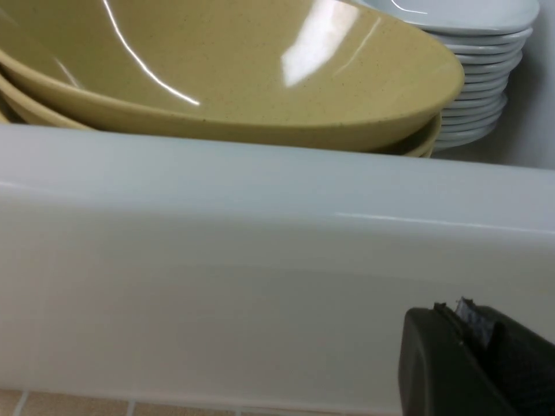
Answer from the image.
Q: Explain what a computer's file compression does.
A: It encodes data more efficiently so that a file takes up less storage space.
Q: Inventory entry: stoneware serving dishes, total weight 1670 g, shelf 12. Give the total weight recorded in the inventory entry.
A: The recorded total weight is 1670 g.
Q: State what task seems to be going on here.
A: A gripper seems to be approaching stacked dishware behind a white rim, perhaps to pick up or put away a dish.
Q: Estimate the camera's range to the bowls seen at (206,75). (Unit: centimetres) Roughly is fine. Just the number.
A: 33
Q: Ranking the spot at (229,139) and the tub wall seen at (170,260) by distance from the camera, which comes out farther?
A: spot at (229,139)
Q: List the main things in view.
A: Yellowish bowls, stacked white dishes, a glossy white wall or rim, a dark gripper part, a tan tiled surface
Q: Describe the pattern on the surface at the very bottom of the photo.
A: It is a tan surface divided by thin pale lines, like tiles with grout.
